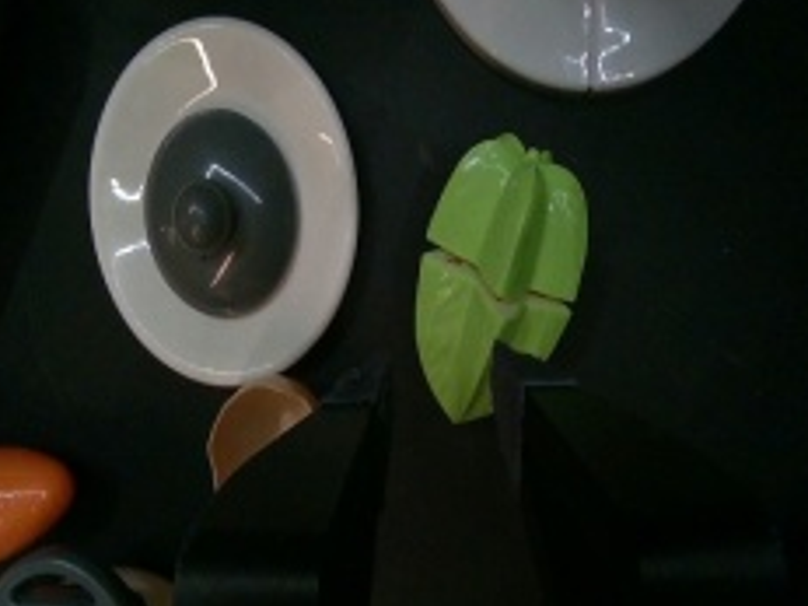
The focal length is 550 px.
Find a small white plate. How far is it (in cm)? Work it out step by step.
Pixel: (204, 64)
Edges: (92, 201), (355, 201)
Apparent size = 355 − 92 = 263 px
Actual size ≈ 10.2 cm
Depth = focal length × actual size ÷ apparent size = 550 × 10.2 ÷ 263 = 21.3 cm
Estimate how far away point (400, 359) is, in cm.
21.7
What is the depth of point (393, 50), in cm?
21.0
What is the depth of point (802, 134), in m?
0.202
